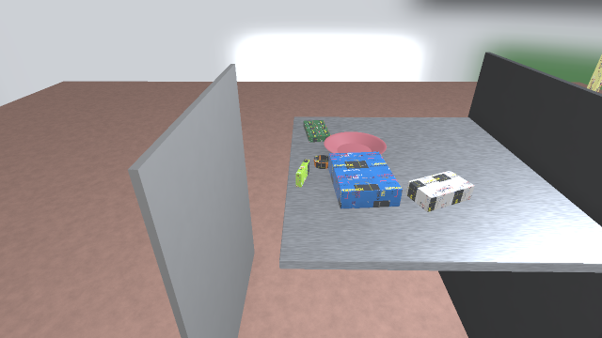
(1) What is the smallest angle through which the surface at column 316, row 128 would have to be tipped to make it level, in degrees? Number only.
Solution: 0
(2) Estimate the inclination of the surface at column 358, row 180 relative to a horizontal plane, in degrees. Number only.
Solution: 0
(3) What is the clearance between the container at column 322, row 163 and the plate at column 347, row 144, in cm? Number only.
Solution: 2.3
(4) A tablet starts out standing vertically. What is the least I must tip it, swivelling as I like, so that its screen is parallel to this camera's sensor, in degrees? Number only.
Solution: 30
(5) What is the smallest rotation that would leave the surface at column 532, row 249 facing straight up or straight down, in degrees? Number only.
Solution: 0
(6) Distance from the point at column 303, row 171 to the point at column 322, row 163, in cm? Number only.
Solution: 11.6
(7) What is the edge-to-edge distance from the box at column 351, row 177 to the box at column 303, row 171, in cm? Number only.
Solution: 6.8
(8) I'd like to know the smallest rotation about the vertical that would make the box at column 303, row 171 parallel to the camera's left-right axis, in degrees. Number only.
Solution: 74
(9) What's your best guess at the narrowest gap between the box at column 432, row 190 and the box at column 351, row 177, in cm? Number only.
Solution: 3.9
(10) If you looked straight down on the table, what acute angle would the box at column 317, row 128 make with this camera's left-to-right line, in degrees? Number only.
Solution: 83
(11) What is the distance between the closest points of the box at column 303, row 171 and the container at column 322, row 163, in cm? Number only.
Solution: 3.9
